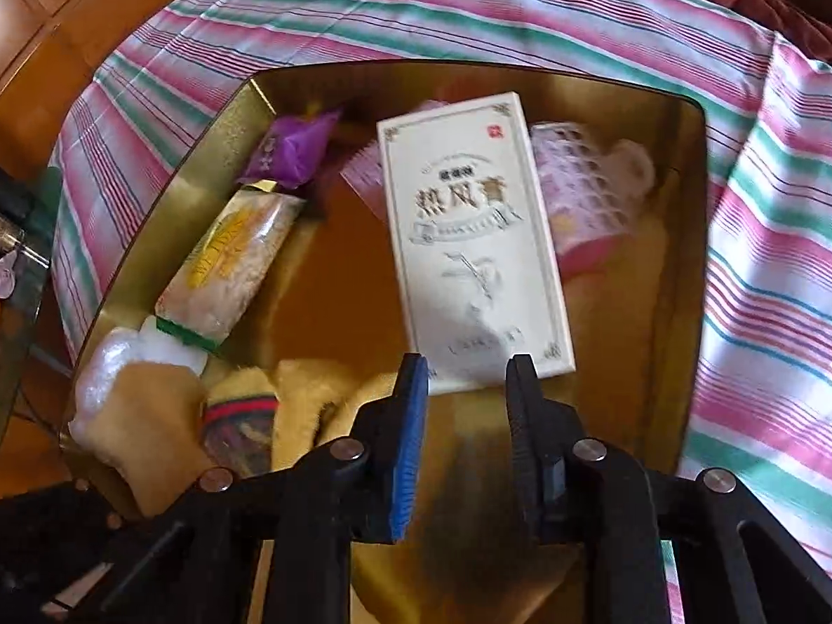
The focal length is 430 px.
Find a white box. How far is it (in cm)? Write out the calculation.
Pixel: (472, 240)
Edges: (448, 105), (498, 385)
Size in the image = √((498 - 448)² + (385 - 105)²) = 284 px
Real size ≈ 9.6 cm
Depth = focal length · real size / size in the image = 430 · 9.6 / 284 = 14.5 cm
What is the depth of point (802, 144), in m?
0.21
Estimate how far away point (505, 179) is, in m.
0.14
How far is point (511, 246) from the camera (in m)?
0.14
